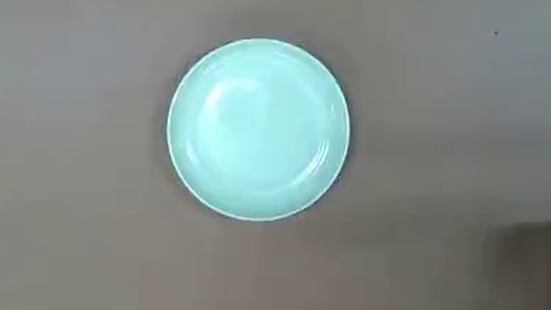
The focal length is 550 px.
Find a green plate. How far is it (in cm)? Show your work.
Location: (257, 116)
Endpoints: (166, 130), (348, 130)
Size in pixels = 348 - 166 = 182 px
Physical size: about 19.9 cm
Depth = focal length * physical size / size in pixels = 550 * 19.9 / 182 = 60.1 cm
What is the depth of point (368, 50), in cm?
60.1
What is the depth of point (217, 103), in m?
0.61
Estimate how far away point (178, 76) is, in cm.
61.8
